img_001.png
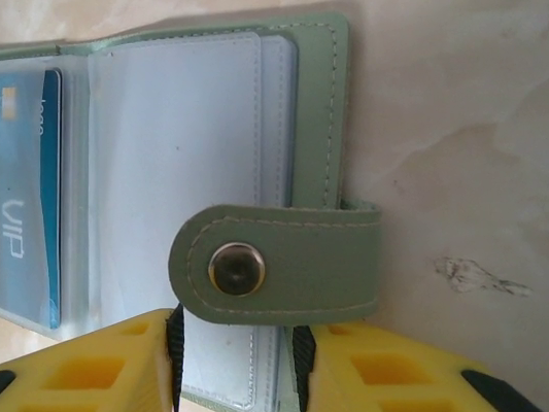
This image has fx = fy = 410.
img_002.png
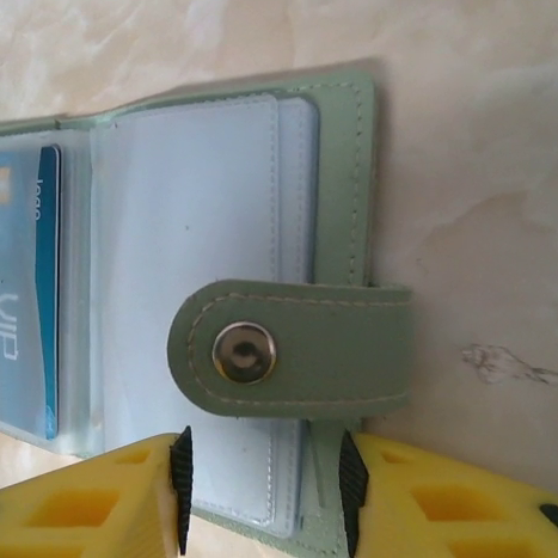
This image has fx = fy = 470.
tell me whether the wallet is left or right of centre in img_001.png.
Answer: left
